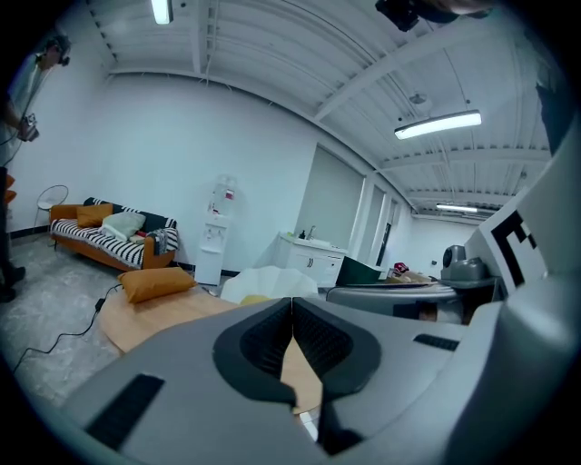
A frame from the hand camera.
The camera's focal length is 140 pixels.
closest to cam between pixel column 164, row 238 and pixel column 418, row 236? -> pixel column 164, row 238
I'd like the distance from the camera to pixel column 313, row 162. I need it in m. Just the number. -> 2.19
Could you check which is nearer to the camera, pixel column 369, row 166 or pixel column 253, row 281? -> pixel column 253, row 281
